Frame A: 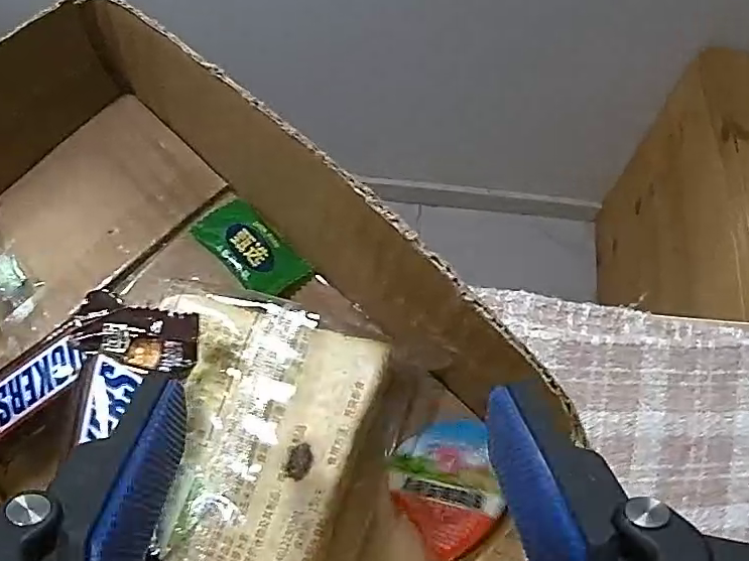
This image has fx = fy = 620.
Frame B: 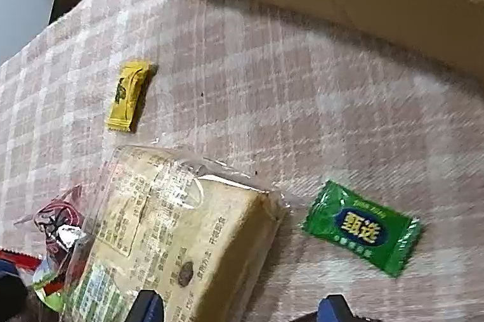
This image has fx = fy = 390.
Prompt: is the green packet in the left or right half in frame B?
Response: Right.

